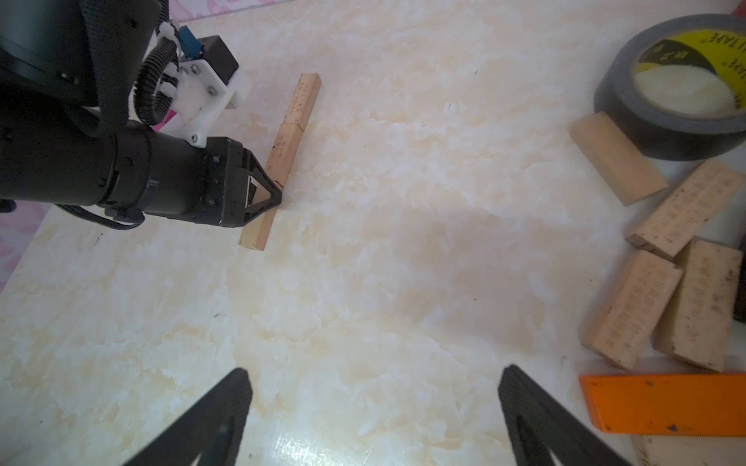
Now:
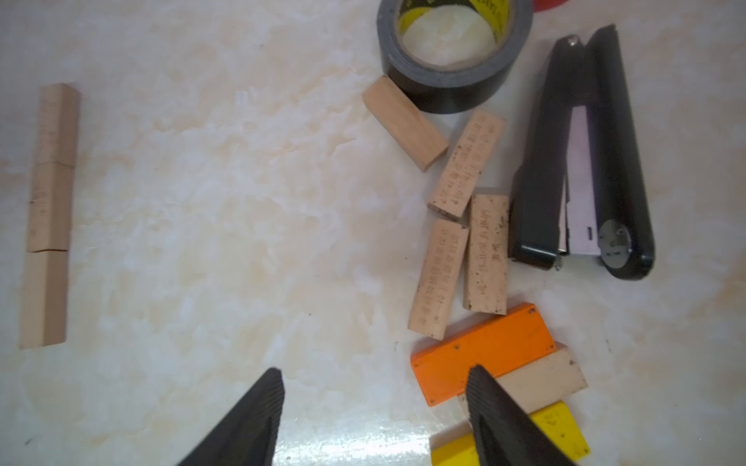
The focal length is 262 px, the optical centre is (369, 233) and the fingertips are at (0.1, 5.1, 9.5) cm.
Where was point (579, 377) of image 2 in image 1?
out of view
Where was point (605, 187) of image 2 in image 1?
out of view
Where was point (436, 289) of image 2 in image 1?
[632, 317]
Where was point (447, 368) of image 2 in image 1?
[634, 401]
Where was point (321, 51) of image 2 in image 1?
[533, 84]
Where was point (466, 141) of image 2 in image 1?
[691, 186]
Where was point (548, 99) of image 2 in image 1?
out of view
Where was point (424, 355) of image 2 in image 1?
[604, 378]
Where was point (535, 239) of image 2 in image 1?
out of view
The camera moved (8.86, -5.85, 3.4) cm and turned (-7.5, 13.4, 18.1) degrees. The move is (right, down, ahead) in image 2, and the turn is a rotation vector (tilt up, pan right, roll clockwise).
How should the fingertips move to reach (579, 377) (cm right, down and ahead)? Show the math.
In image 1: out of view, so can't triangulate
Depth ~ 16.0 cm
Right of the camera ~ 12.9 cm
Down from the camera ~ 8.3 cm
Offset = (right, down, depth) - fingertips = (12.9, 8.3, 16.0) - (0.1, 5.1, 9.5) = (12.8, 3.2, 6.5) cm
Would the fingertips close on that exact spot? no
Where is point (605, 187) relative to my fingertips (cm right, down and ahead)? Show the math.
In image 1: out of view, so can't triangulate
Depth ~ 16.5 cm
Right of the camera ~ 14.9 cm
Down from the camera ~ -2.7 cm
Offset = (right, down, depth) - fingertips = (14.9, -2.7, 16.5) - (0.1, 5.1, 9.5) = (14.8, -7.8, 7.0) cm
Would the fingertips close on that exact spot? no
